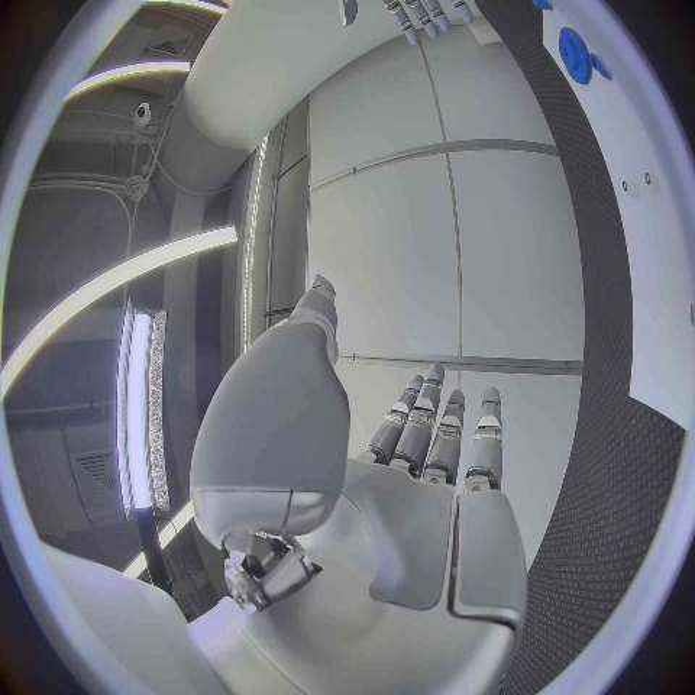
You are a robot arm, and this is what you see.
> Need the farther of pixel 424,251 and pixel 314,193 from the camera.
pixel 314,193
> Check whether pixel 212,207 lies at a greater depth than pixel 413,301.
yes
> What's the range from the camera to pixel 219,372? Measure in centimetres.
172.7 cm
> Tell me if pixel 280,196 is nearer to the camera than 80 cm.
no
